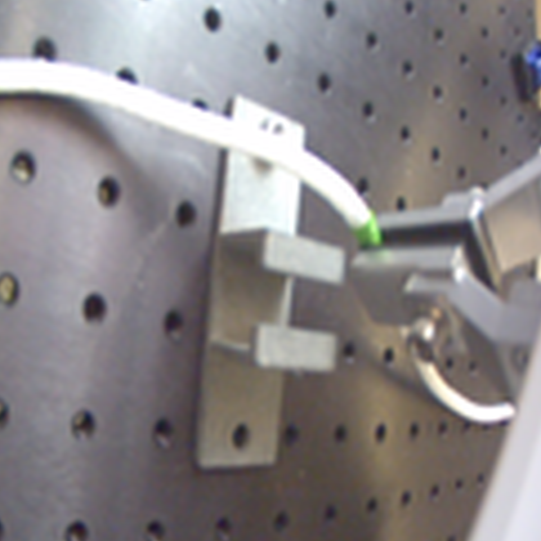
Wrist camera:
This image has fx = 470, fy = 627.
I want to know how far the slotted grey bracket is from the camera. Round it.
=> 15cm
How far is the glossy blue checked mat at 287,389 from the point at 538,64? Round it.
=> I can't see the glossy blue checked mat here.
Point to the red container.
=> I can't answer that: there isn't a red container in the photo.
